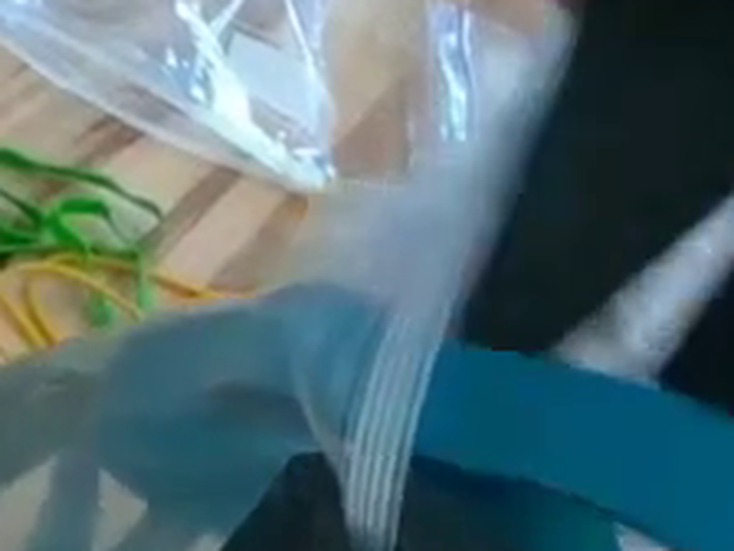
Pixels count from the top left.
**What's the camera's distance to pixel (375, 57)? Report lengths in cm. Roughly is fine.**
45

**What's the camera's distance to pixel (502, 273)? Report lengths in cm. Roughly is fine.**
13

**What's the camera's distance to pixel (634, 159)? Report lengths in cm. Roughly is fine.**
13

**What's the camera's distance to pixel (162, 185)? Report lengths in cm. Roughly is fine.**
35

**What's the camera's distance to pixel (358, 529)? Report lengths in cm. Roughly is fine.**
9

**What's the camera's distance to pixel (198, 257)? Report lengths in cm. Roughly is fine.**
34

